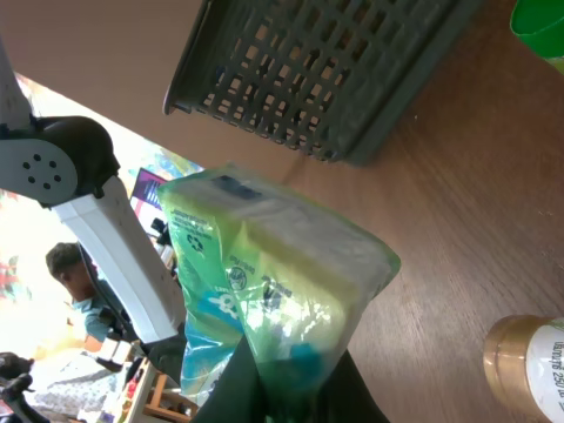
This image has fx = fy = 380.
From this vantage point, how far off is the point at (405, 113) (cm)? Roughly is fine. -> 51 centimeters
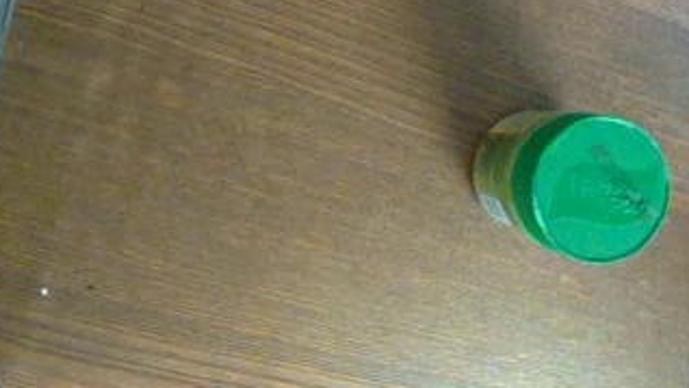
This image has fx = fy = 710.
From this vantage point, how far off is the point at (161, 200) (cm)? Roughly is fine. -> 37 centimeters
